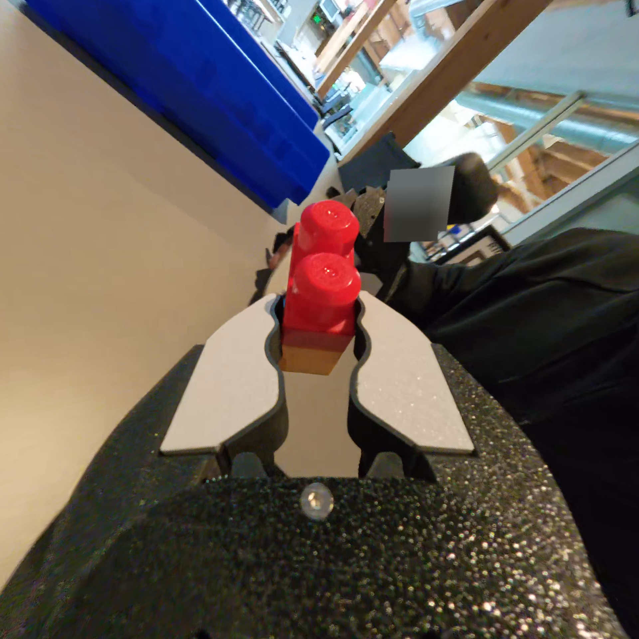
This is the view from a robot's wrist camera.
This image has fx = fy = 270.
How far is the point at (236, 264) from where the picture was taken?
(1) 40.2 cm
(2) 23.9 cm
(2)
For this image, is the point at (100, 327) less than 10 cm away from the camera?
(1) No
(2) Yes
(1)
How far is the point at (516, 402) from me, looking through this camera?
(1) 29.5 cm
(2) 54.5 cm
(1)
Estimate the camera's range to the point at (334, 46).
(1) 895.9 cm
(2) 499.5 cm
(2)
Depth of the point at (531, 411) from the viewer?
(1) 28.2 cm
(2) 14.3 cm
(1)
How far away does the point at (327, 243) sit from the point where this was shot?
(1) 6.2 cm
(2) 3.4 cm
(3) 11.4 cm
(3)
